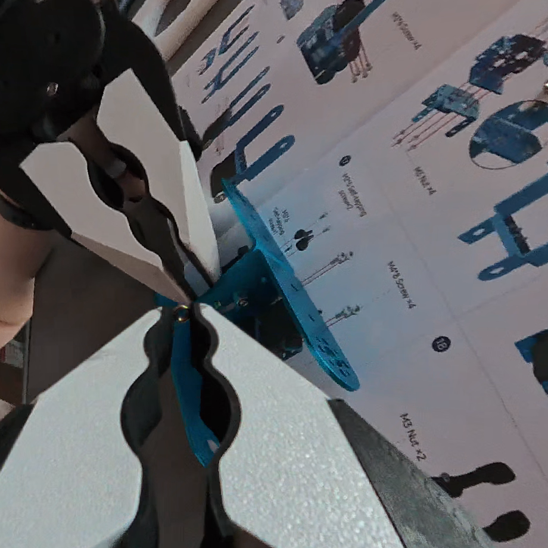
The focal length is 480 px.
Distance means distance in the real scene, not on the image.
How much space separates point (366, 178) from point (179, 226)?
0.077m

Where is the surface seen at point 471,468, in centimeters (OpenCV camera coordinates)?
(5.1, 5.2, 13.1)

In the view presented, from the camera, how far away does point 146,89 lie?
0.690 feet

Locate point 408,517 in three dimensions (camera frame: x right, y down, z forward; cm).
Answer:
(2.0, 3.7, 7.2)

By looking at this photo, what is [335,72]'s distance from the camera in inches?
9.50

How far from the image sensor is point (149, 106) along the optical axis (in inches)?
8.23

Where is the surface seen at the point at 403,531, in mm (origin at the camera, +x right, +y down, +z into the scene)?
(19, 38, 70)

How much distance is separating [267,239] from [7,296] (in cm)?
29.0

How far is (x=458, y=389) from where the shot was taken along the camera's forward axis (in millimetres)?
145

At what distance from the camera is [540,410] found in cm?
13.1

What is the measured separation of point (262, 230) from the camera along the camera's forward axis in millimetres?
215

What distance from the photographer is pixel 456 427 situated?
139 millimetres

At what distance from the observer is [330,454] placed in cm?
8.2

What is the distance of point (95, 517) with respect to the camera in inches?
2.50
